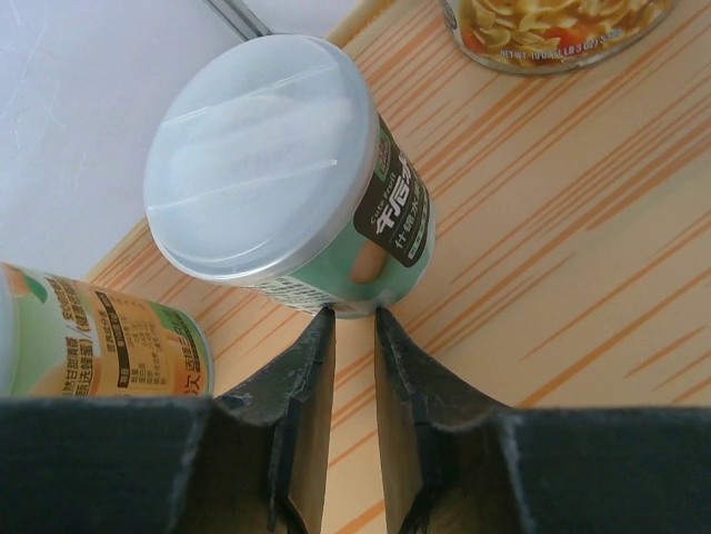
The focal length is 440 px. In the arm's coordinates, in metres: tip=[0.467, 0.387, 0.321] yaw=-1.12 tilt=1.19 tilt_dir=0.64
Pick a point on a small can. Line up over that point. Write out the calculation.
Small can: pixel (512, 36)
Where the gripper would land: (353, 315)
Offset right in the picture ≈ 0.061 m
Offset up in the picture ≈ 0.085 m
Picture right, in the arm's axes = (cos(yaw), sin(yaw)) = (cos(-1.12), sin(-1.12)) = (0.436, -0.900)
Picture up, in the arm's axes = (-sin(yaw), cos(yaw)) = (0.900, 0.436)
Move = offset right × picture right + offset up × picture up = 0.061 × (0.436, -0.900) + 0.085 × (0.900, 0.436) = (0.103, -0.018) m
New position = tip + move = (0.467, 0.387) + (0.103, -0.018) = (0.570, 0.369) m
Length of the move = √(0.103² + (-0.018)²) = 0.105 m
Already lined up (within 0.02 m)? 0.105 ≥ 0.02, so no
